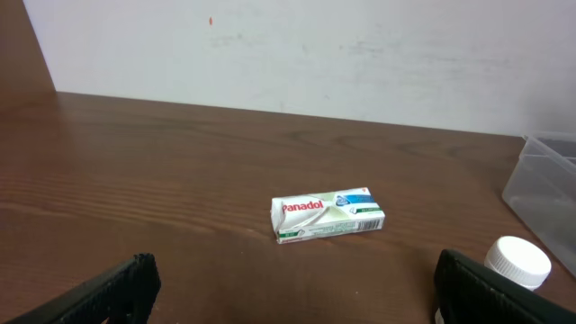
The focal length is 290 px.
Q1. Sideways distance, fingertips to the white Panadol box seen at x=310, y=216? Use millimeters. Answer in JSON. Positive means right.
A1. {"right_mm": 22}

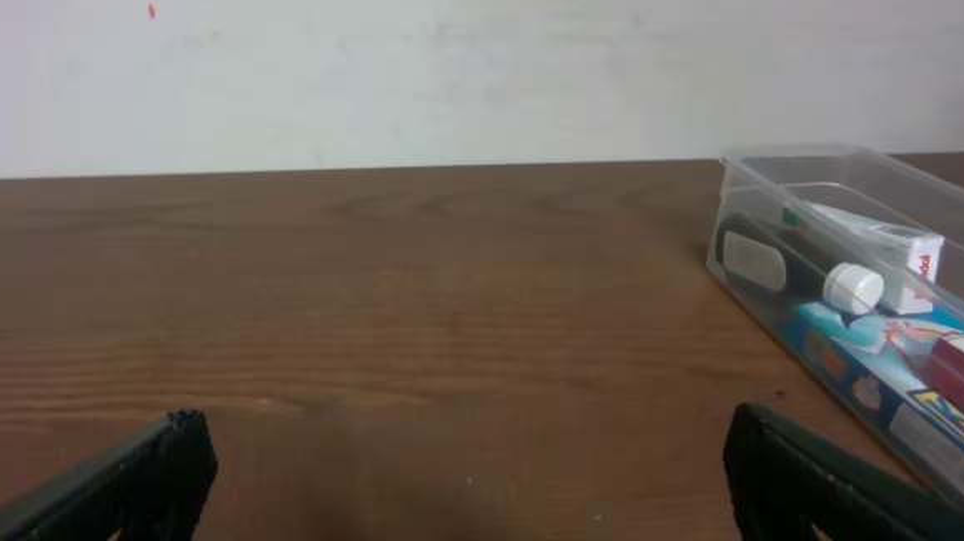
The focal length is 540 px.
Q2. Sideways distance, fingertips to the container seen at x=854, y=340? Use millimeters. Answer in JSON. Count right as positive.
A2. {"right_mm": 237}

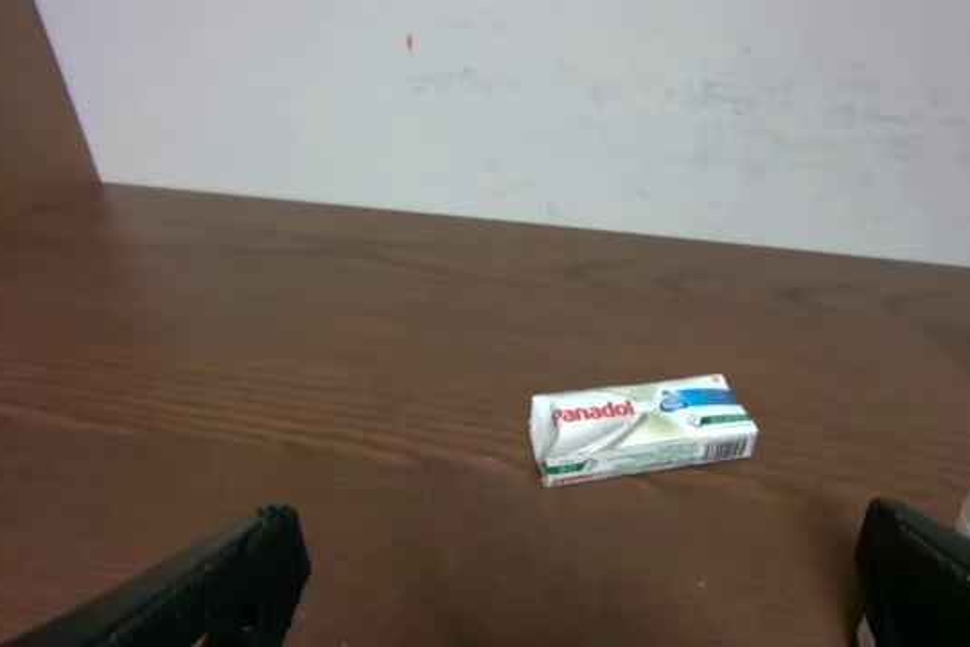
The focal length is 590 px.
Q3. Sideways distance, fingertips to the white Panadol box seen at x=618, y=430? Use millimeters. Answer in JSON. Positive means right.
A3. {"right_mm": 27}

